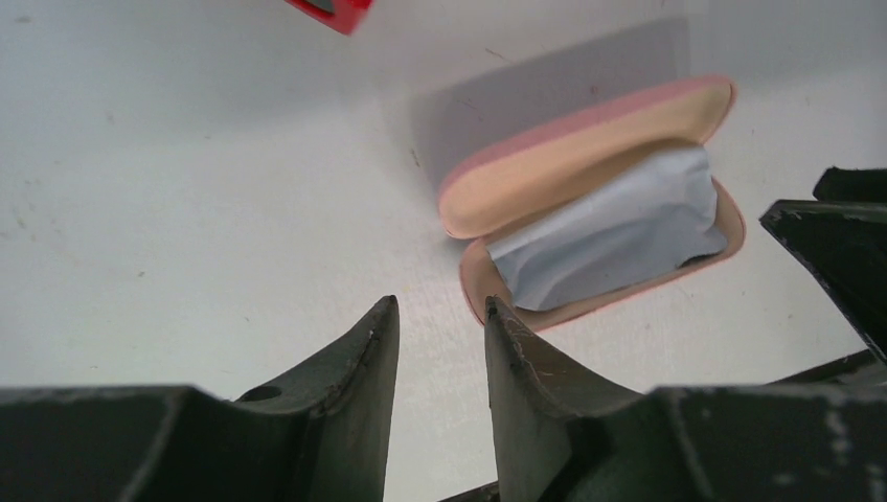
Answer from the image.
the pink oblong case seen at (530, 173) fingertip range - 12 centimeters.
